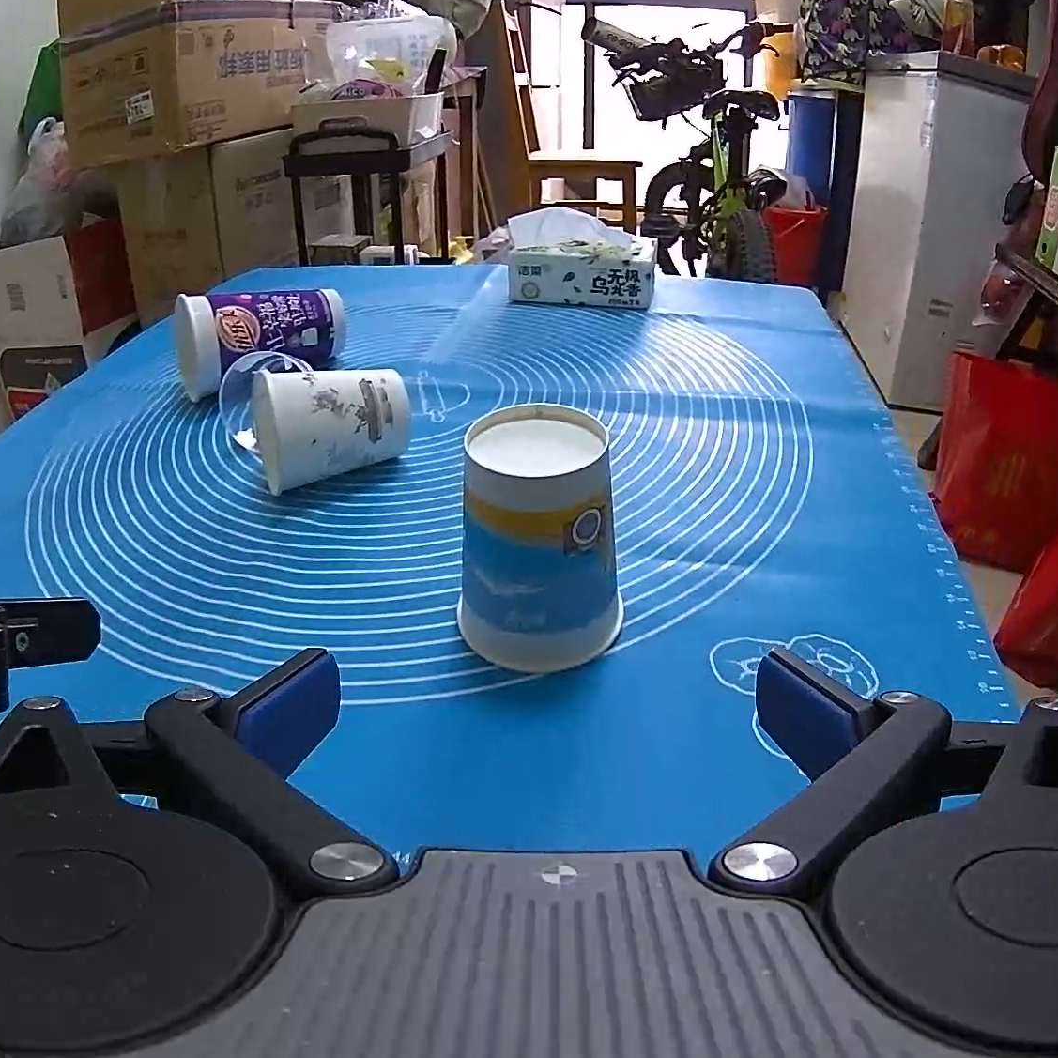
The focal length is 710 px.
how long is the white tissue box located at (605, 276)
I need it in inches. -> Roughly 5.3 in.
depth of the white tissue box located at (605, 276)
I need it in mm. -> Around 617 mm.
